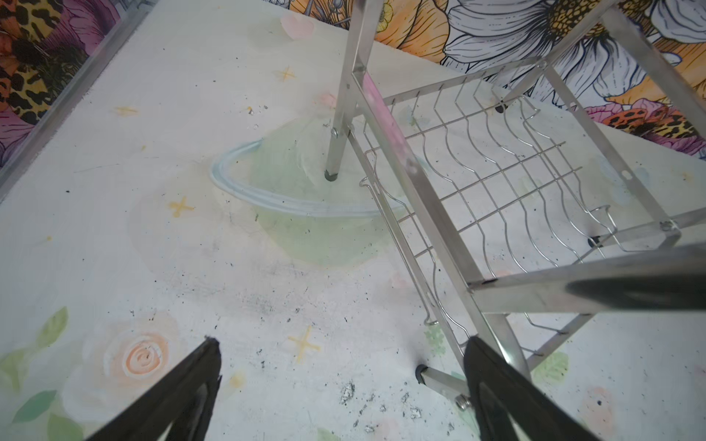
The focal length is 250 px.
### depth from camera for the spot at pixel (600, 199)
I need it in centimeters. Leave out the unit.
38.0

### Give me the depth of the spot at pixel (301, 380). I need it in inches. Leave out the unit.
9.2

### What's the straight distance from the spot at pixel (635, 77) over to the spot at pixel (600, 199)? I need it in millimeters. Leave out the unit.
183

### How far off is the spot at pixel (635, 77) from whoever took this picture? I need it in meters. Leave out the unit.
0.381

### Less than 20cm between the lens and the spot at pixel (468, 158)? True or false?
false

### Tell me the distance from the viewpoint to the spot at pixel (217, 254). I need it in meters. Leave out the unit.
0.255

